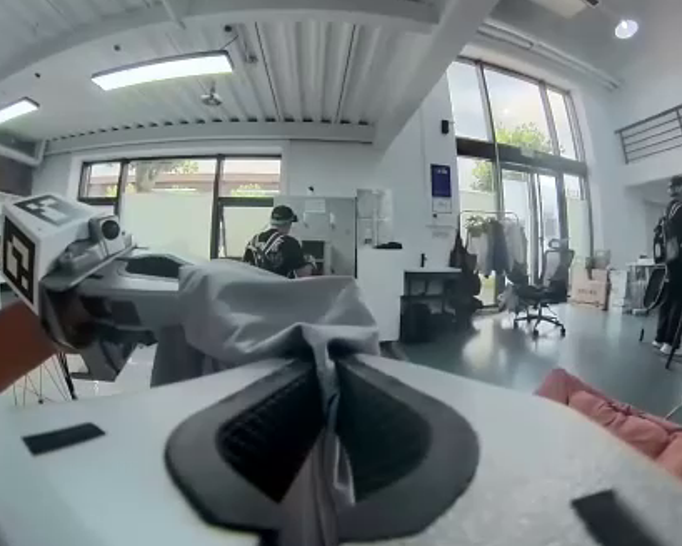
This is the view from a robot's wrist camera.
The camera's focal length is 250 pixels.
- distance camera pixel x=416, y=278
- Estimated at 2953 mm.
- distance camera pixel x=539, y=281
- Estimated at 2983 mm.
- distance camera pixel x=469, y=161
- Estimated at 3348 mm.
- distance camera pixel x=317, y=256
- Estimated at 2628 mm.
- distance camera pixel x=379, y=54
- Estimated at 1540 mm.
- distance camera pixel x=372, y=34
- Estimated at 1319 mm.
